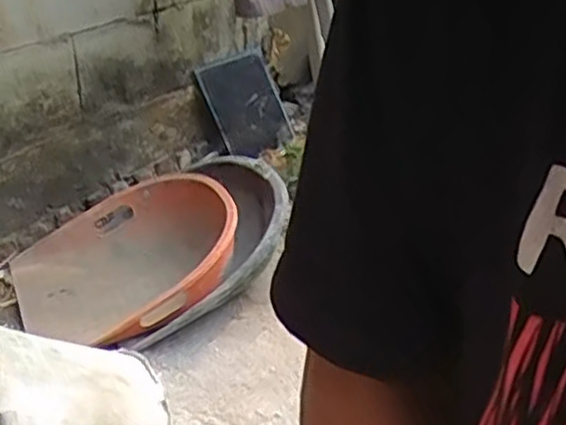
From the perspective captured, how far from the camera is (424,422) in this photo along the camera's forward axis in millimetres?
324

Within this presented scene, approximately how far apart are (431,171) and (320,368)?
11.1cm

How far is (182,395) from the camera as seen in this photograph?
3.548 ft

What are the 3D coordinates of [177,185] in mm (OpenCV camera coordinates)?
(-203, -52, 1401)

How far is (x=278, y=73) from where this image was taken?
2.135 metres

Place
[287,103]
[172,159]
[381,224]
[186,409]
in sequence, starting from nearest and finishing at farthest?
1. [381,224]
2. [186,409]
3. [172,159]
4. [287,103]

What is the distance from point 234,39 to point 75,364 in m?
1.288

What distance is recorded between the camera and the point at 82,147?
1.575 metres

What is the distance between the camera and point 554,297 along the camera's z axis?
22.9 cm

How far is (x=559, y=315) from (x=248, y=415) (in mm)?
861

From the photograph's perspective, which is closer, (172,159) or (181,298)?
(181,298)

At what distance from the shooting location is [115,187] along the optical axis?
1689mm

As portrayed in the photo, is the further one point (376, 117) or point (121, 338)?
point (121, 338)

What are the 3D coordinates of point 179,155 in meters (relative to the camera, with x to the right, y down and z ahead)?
(-0.257, -0.141, 1.824)

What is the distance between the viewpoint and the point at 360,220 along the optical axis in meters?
0.314

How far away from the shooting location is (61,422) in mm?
685

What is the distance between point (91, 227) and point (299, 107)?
0.989 meters

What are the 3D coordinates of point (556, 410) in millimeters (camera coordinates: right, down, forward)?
(89, 64, 241)

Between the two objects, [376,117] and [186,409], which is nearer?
[376,117]

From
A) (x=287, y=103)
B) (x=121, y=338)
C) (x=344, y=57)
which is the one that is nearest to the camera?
(x=344, y=57)

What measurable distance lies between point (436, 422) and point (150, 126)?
1457mm

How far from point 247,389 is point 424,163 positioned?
83.1 cm

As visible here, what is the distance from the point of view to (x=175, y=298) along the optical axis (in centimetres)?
118.5
